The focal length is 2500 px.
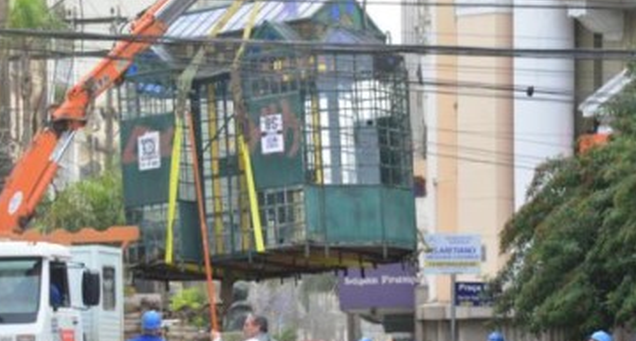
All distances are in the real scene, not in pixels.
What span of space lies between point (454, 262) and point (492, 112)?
21329mm

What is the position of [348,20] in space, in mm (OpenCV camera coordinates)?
(405, -1970, 32791)

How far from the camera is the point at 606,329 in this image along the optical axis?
30.9 meters

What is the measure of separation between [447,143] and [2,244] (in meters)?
27.6

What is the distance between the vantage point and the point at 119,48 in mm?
34341

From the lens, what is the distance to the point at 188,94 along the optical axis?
3253 centimetres

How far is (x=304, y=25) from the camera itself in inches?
1279

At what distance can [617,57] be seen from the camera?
29408mm

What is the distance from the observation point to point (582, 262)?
1220 inches

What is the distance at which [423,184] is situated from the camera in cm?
6638

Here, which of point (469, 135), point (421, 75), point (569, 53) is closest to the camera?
point (569, 53)

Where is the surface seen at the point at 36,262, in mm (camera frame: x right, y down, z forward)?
(-2746, 896, 24261)

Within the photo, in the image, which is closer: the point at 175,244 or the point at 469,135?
the point at 175,244

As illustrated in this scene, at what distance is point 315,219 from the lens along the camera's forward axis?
104 ft

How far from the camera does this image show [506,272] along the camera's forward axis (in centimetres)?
3322

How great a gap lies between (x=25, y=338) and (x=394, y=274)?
3912cm

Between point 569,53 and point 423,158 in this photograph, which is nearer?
point 569,53

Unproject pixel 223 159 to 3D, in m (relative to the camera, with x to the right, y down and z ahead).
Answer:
(-1.23, -0.14, 32.60)

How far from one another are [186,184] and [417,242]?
3.80 m

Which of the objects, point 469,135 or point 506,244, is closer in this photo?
point 506,244

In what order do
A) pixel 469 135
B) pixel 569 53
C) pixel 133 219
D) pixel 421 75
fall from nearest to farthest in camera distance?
pixel 569 53
pixel 133 219
pixel 469 135
pixel 421 75

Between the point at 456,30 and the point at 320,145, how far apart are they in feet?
61.1

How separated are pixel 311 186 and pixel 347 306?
98.0ft
